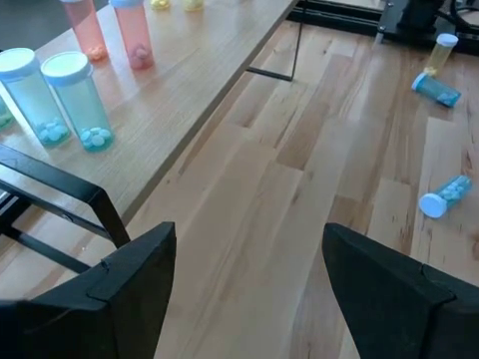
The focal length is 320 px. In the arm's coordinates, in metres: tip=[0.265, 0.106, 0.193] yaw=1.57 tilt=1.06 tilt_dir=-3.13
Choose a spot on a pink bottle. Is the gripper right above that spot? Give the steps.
Pink bottle: at (132, 23)
Spot straight below the gripper: below the image
Offset right in the image ≈ -0.085 m
Offset up in the image ≈ 0.204 m
Image right, in the arm's axes = (cos(yaw), sin(yaw)) = (cos(1.57), sin(1.57)) = (0.001, 1.000)
Image up, in the arm's axes = (-sin(yaw), cos(yaw)) = (-1.000, 0.001)
Move = offset right * image right + offset up * image up = -0.085 * (0.001, 1.000) + 0.204 * (-1.000, 0.001) = (-0.204, -0.085) m
Target = tip + move = (0.265, 0.106) + (-0.204, -0.085) = (0.061, 0.021) m
Distance to move = sqrt((-0.204)^2 + (-0.085)^2) = 0.221 m
Lined up (within 0.02 m)? 0.221 >= 0.02, so no
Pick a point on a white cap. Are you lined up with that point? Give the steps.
White cap: at (66, 69)
Spot straight below the gripper: below the image
Offset right in the image ≈ -0.105 m
Offset up in the image ≈ 0.119 m
Image right, in the arm's axes = (cos(yaw), sin(yaw)) = (cos(1.57), sin(1.57)) = (0.001, 1.000)
Image up, in the arm's axes = (-sin(yaw), cos(yaw)) = (-1.000, 0.001)
Move = offset right * image right + offset up * image up = -0.105 * (0.001, 1.000) + 0.119 * (-1.000, 0.001) = (-0.119, -0.105) m
Target = tip + move = (0.265, 0.106) + (-0.119, -0.105) = (0.146, 0.001) m
Distance to move = sqrt((-0.119)^2 + (-0.105)^2) = 0.159 m
Lined up (within 0.02 m)? 0.159 >= 0.02, so no
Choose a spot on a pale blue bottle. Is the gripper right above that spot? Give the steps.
Pale blue bottle: at (438, 200)
Spot straight below the gripper: below the image
Offset right in the image ≈ 0.208 m
Offset up in the image ≈ 0.148 m
Image right, in the arm's axes = (cos(yaw), sin(yaw)) = (cos(1.57), sin(1.57)) = (0.001, 1.000)
Image up, in the arm's axes = (-sin(yaw), cos(yaw)) = (-1.000, 0.001)
Move = offset right * image right + offset up * image up = 0.208 * (0.001, 1.000) + 0.148 * (-1.000, 0.001) = (-0.148, 0.208) m
Target = tip + move = (0.265, 0.106) + (-0.148, 0.208) = (0.117, 0.314) m
Distance to move = sqrt((-0.148)^2 + 0.208^2) = 0.255 m
Lined up (within 0.02 m)? 0.255 >= 0.02, so no
